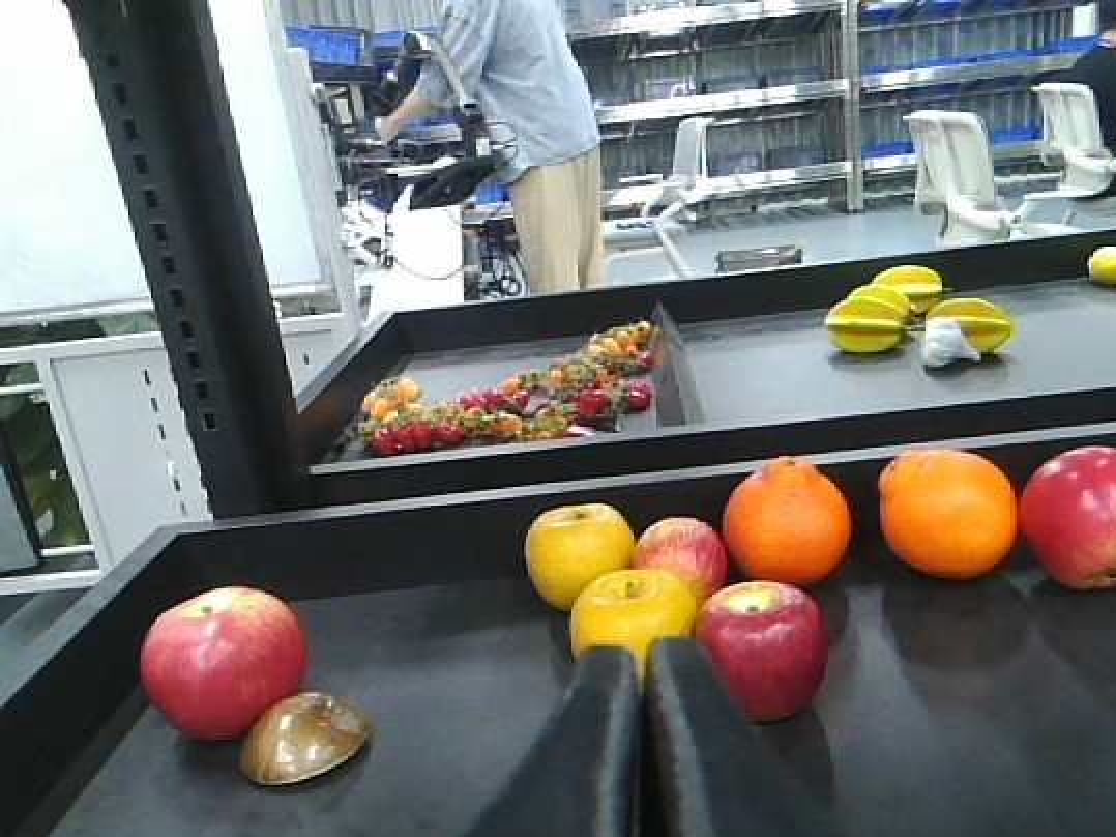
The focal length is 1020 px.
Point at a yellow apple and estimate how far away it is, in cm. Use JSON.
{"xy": [576, 543], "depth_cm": 73.6}
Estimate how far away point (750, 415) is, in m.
1.153
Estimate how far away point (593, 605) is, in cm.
63.6
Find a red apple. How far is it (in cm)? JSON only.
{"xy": [222, 653], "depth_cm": 61.7}
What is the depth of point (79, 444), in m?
1.570
